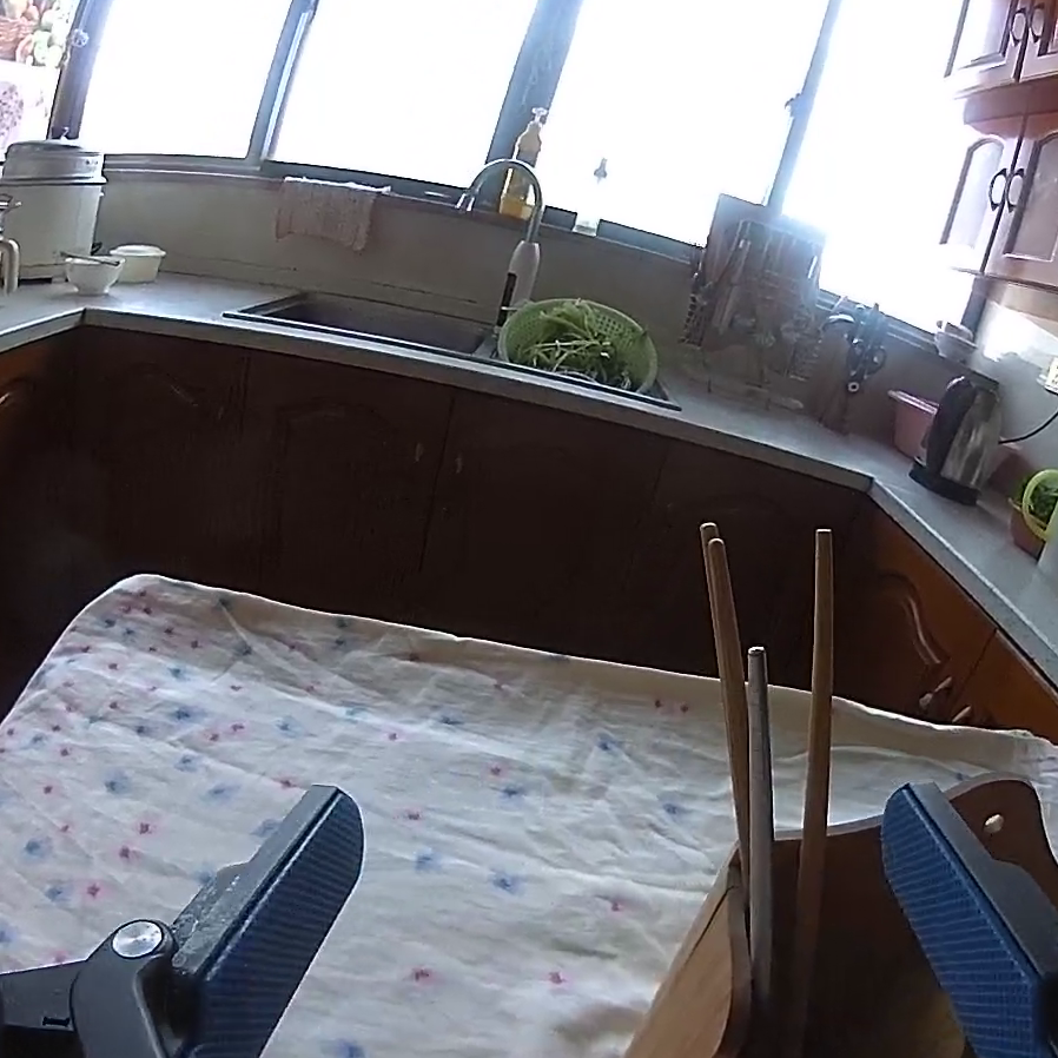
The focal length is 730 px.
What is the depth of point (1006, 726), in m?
0.759
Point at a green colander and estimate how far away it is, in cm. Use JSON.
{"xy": [581, 338], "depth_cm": 134.0}
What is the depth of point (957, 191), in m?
1.454
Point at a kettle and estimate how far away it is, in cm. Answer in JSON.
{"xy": [954, 465], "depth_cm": 125.9}
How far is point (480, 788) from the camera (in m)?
0.385
